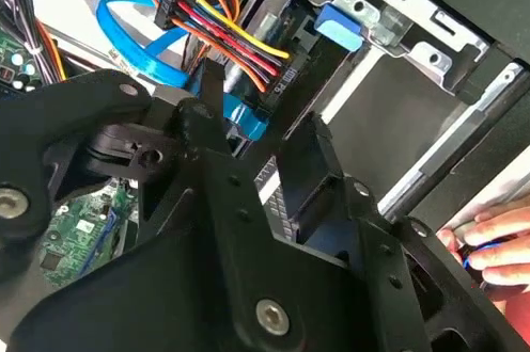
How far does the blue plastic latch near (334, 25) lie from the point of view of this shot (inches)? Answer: 5.5 in or so.
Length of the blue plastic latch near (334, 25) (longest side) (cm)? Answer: Looks like 1.7 cm.
